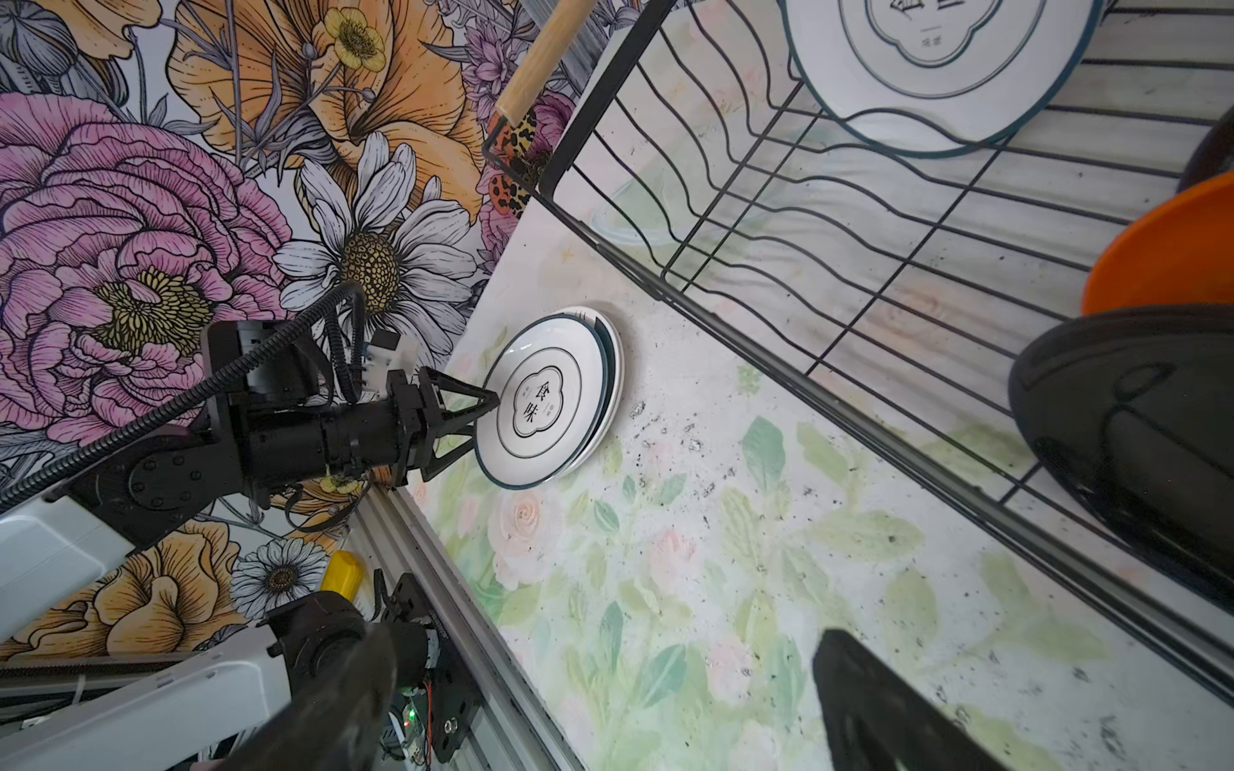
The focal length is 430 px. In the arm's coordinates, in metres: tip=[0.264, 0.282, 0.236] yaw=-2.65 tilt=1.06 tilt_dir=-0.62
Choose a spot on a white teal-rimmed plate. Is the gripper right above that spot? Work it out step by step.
White teal-rimmed plate: pixel (966, 65)
Spot straight below the gripper: (834, 633)
Offset right in the image ≈ 0.145 m
Offset up in the image ≈ 0.288 m
Image right, in the arm's axes = (cos(yaw), sin(yaw)) = (cos(-2.65), sin(-2.65)) = (-0.882, -0.472)
Image up, in the arm's axes = (-sin(yaw), cos(yaw)) = (0.472, -0.882)
Move = offset right × image right + offset up × image up = 0.145 × (-0.882, -0.472) + 0.288 × (0.472, -0.882) = (0.008, -0.322) m
New position = tip + move = (0.264, 0.282) + (0.008, -0.322) = (0.272, -0.040) m
Distance to move = √(0.008² + (-0.322)²) = 0.322 m
Lined up (within 0.02 m)? 0.322 ≥ 0.02, so no
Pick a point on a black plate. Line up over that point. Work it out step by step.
Black plate: pixel (1090, 421)
Spot straight below the gripper: (834, 633)
Offset right in the image ≈ 0.116 m
Offset up in the image ≈ 0.065 m
Image right, in the arm's axes = (cos(yaw), sin(yaw)) = (cos(-2.65), sin(-2.65)) = (-0.882, -0.472)
Image up, in the arm's axes = (-sin(yaw), cos(yaw)) = (0.472, -0.882)
Move = offset right × image right + offset up × image up = 0.116 × (-0.882, -0.472) + 0.065 × (0.472, -0.882) = (-0.072, -0.112) m
New position = tip + move = (0.264, 0.282) + (-0.072, -0.112) = (0.192, 0.170) m
Distance to move = √((-0.072)² + (-0.112)²) = 0.133 m
Lined up already (within 0.02 m)? 0.133 ≥ 0.02, so no
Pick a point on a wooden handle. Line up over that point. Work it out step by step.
Wooden handle: pixel (524, 84)
Spot straight below the gripper: (834, 633)
Offset right in the image ≈ -0.084 m
Offset up in the image ≈ 0.314 m
Image right, in the arm's axes = (cos(yaw), sin(yaw)) = (cos(-2.65), sin(-2.65)) = (-0.882, -0.472)
Image up, in the arm's axes = (-sin(yaw), cos(yaw)) = (0.472, -0.882)
Move = offset right × image right + offset up × image up = -0.084 × (-0.882, -0.472) + 0.314 × (0.472, -0.882) = (0.222, -0.237) m
New position = tip + move = (0.264, 0.282) + (0.222, -0.237) = (0.486, 0.045) m
Distance to move = √(0.222² + (-0.237)²) = 0.325 m
Lined up already (within 0.02 m)? 0.325 ≥ 0.02, so no
